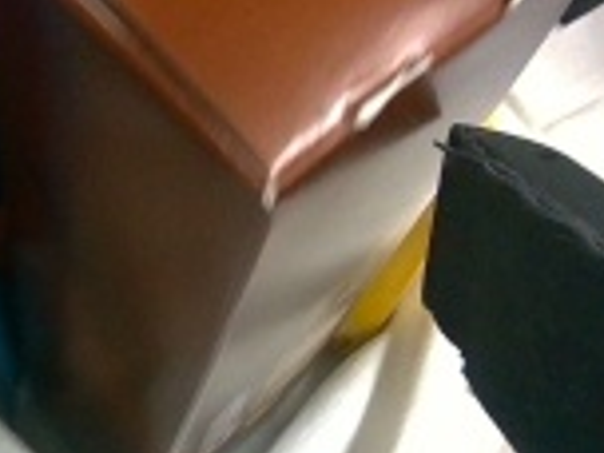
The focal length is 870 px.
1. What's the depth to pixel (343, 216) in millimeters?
Approximately 111 mm
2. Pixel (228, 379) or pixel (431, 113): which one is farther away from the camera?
Pixel (228, 379)
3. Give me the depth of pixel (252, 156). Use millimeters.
Approximately 83 mm
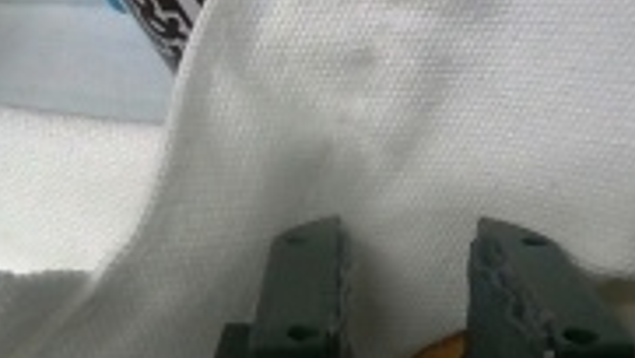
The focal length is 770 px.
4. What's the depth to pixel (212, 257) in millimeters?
Approximately 95 mm
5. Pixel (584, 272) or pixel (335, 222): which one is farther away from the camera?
Pixel (335, 222)
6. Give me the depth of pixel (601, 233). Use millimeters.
Approximately 90 mm
